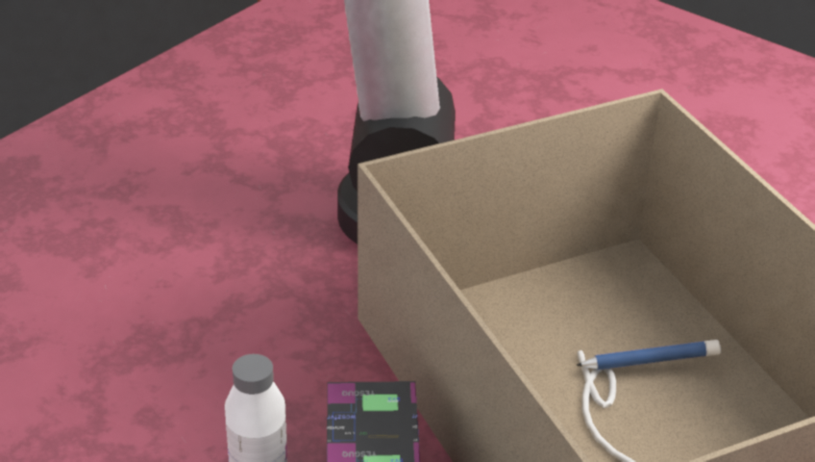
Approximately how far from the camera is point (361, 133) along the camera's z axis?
132.1 centimetres

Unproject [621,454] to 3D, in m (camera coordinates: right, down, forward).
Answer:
(0.173, 0.181, 1.167)

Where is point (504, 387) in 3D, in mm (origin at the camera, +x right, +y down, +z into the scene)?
(69, 112, 1032)

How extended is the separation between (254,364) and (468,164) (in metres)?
0.29

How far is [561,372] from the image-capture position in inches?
49.24

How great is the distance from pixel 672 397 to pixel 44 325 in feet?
1.82

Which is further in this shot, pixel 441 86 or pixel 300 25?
pixel 300 25

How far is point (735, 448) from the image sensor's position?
0.95m

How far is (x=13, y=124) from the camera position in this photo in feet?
8.76

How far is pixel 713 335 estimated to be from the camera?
129.4 centimetres

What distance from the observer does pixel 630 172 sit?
52.98 inches

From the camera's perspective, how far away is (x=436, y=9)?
1765 mm

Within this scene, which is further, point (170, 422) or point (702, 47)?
point (702, 47)

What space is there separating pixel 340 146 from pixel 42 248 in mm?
331

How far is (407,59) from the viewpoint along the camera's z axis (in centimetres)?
127.8

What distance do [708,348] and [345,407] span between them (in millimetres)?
335

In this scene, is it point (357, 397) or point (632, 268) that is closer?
point (357, 397)

